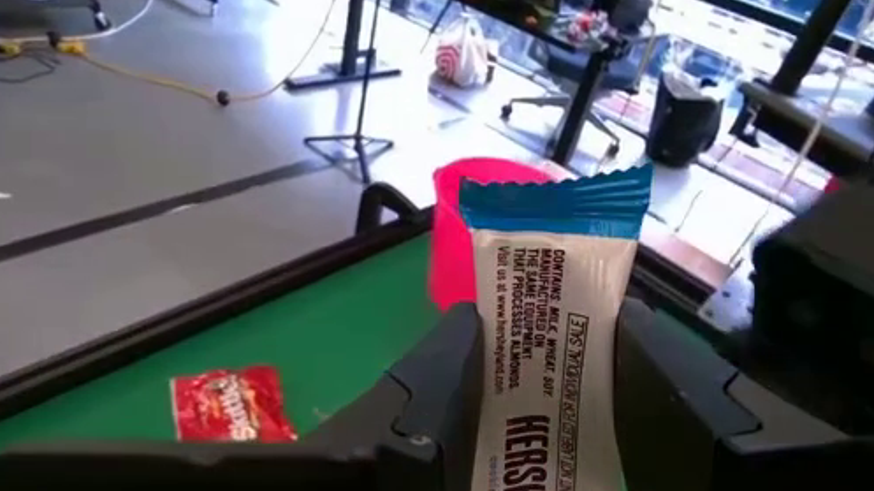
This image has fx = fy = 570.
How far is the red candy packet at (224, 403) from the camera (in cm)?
38.7
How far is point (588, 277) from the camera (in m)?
0.099
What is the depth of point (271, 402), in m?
0.410
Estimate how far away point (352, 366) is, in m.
0.464
